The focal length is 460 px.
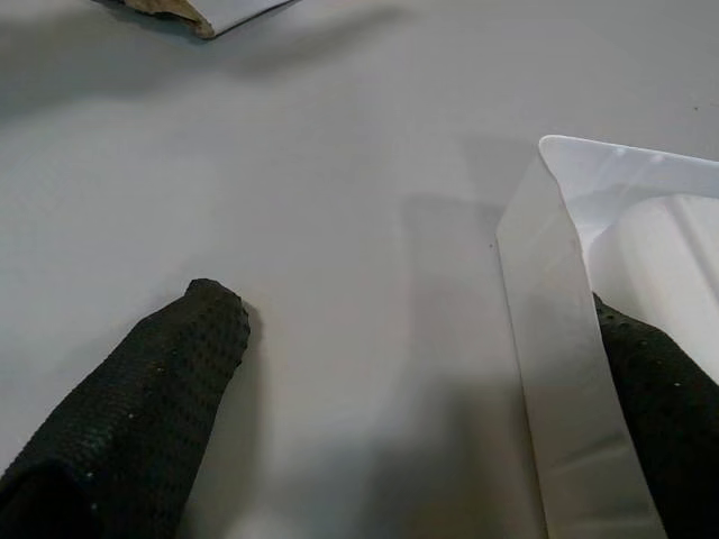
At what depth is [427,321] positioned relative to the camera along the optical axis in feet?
0.352

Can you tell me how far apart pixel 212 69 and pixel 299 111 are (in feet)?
0.123

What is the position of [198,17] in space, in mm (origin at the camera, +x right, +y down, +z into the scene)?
(-55, -85, 155)

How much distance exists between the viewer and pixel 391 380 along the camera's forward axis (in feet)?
0.323

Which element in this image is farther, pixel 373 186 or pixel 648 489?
pixel 373 186

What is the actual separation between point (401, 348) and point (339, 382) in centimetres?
1.6

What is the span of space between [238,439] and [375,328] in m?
0.038

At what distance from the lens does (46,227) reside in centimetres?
11.3

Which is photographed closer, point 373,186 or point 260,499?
point 260,499

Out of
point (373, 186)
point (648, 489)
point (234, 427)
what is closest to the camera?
point (648, 489)

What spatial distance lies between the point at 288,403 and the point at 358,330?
0.90 inches

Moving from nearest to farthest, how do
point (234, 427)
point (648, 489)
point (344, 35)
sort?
point (648, 489) → point (234, 427) → point (344, 35)

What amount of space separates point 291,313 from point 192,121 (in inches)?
2.94

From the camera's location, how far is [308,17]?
0.177 meters

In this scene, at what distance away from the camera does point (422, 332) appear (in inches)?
4.15

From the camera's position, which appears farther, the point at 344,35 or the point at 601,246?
the point at 344,35

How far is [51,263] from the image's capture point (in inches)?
4.23

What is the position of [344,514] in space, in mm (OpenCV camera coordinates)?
(-3, 47, 83)

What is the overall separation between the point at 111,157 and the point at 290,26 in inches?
3.47

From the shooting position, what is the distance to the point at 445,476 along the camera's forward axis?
88 millimetres

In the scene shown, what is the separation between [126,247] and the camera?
0.112 metres

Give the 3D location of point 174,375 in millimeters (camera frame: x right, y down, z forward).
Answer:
(-27, 17, 66)

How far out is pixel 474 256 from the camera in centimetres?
11.9
